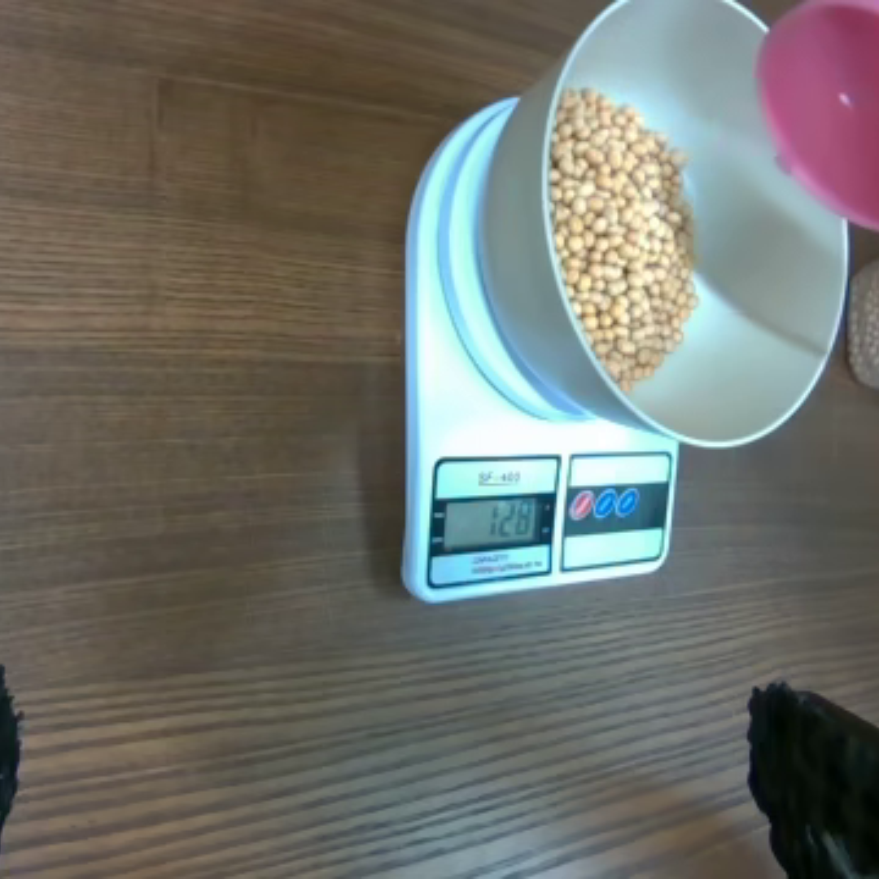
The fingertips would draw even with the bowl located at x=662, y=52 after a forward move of 27.9 cm.
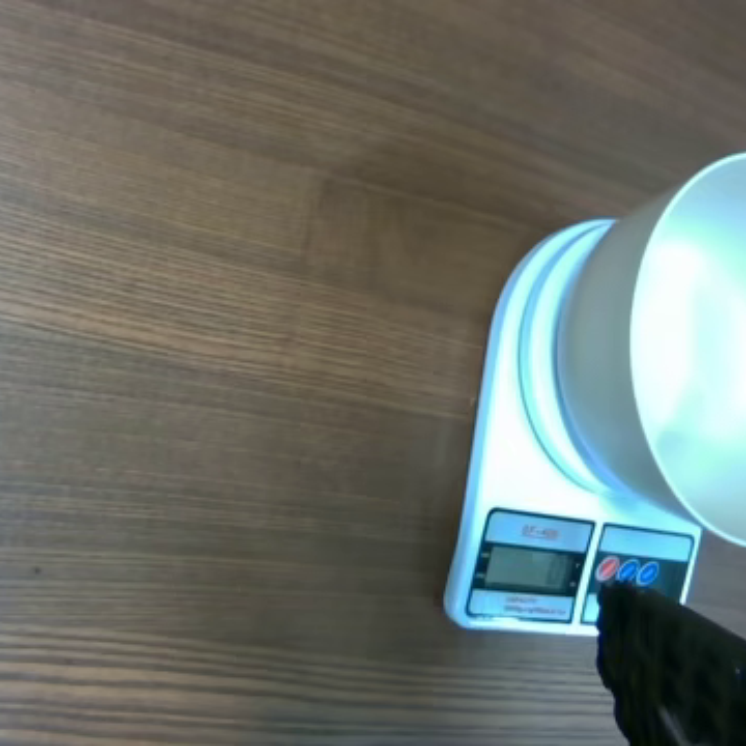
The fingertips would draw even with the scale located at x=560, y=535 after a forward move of 19.7 cm.
